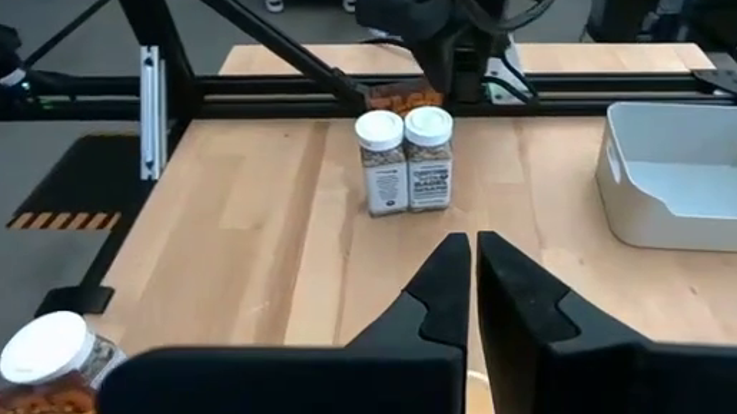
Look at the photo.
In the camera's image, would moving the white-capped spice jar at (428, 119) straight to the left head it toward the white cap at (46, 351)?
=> yes
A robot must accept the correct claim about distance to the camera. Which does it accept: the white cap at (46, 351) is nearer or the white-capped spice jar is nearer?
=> the white cap is nearer
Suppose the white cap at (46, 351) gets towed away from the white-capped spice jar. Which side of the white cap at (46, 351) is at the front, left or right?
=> left
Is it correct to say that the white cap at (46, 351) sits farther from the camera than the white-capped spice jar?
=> no
